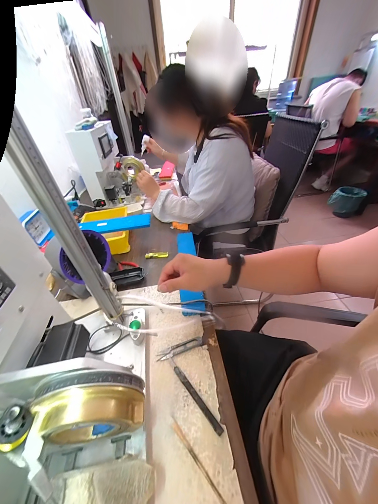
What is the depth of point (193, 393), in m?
0.353
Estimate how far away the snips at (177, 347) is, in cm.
42.1
